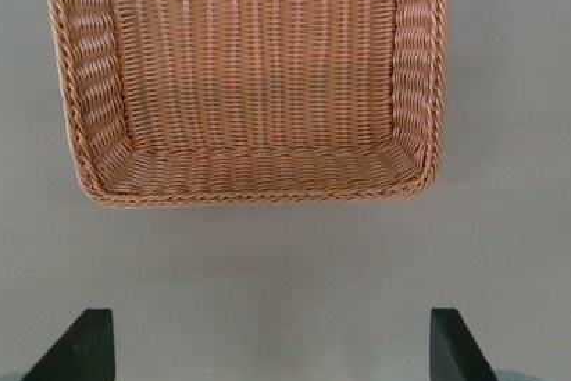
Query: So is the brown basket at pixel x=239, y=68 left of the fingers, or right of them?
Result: left
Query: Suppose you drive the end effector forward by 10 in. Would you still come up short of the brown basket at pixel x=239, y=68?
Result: yep
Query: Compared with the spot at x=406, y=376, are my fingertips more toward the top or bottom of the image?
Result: top
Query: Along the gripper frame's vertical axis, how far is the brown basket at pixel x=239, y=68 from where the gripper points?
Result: 3.0 in up
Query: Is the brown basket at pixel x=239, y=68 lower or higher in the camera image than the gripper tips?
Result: higher
